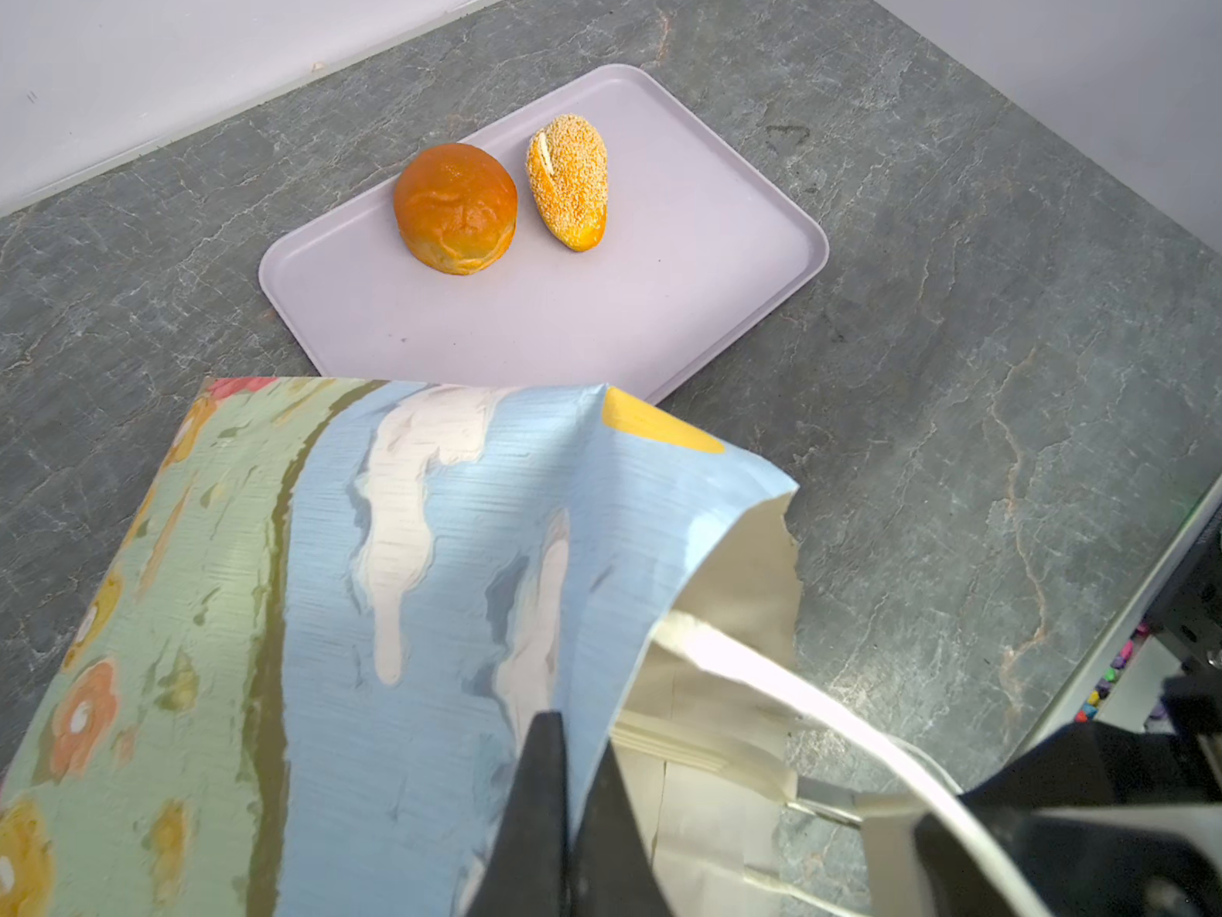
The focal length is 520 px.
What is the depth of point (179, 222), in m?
0.409
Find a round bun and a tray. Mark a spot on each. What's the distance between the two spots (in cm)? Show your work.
Round bun: pixel (457, 189), depth ~ 37.1 cm
Tray: pixel (627, 312), depth ~ 39.8 cm
Gap in the image plane ~ 14.6 cm
Depth gap = 39.8 - 37.1 = 2.7 cm
Distance = sqrt(gap in the image plane**2 + depth gap**2) = sqrt(14.6**2 + 2.7**2) = 14.8 cm
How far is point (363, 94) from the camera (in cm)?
47.1
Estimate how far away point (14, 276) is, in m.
0.383
